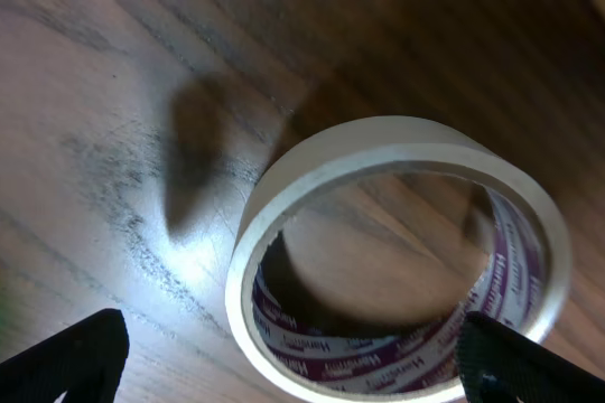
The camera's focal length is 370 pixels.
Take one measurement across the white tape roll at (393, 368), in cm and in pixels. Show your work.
Real size ≈ 8.4 cm
Edges: (232, 258), (571, 261)
Size in pixels = √((571 − 232)² + (261 − 258)²) = 339 px
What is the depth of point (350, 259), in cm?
11.8
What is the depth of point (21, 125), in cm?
10.0
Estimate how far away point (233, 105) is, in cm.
9.6
